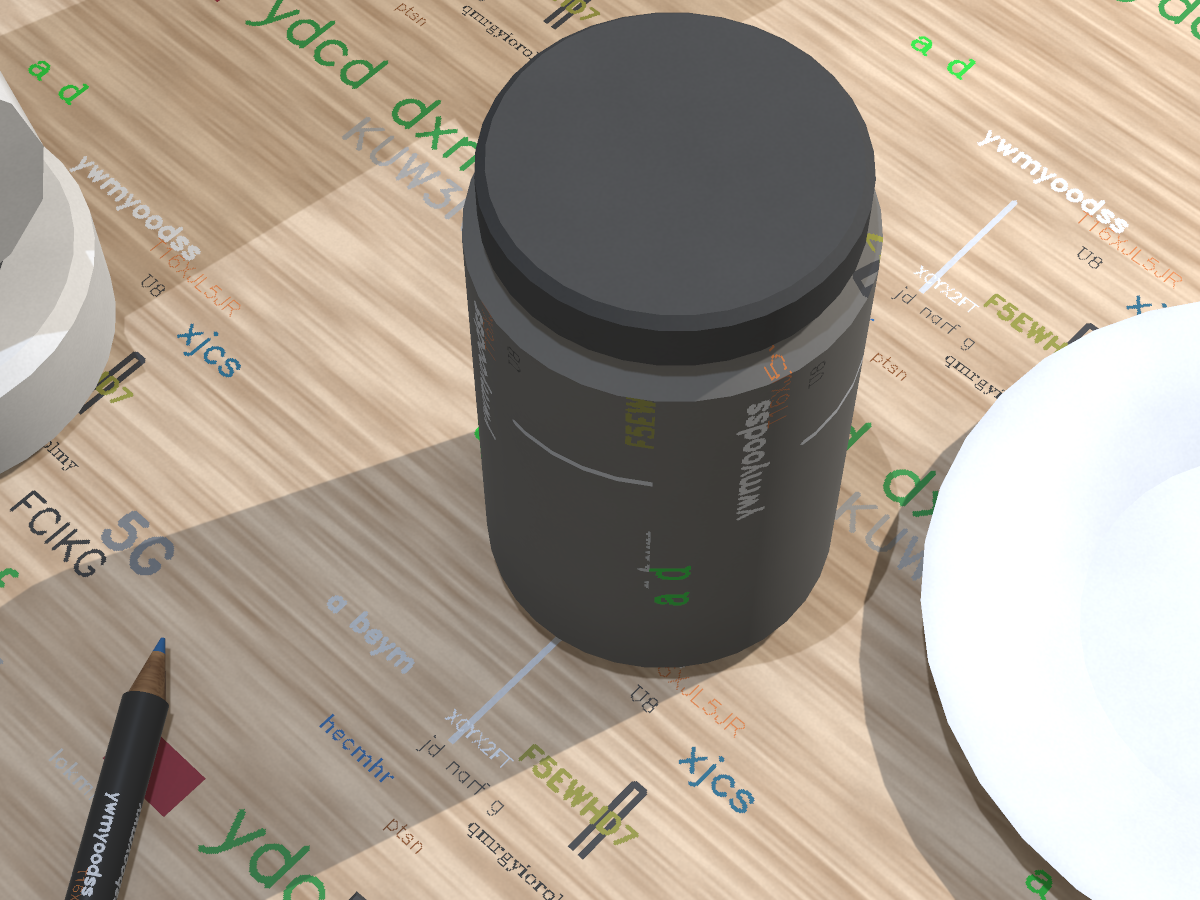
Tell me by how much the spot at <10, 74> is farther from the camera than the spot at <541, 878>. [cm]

11

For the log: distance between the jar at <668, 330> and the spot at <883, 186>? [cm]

20

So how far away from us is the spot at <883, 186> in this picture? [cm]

59

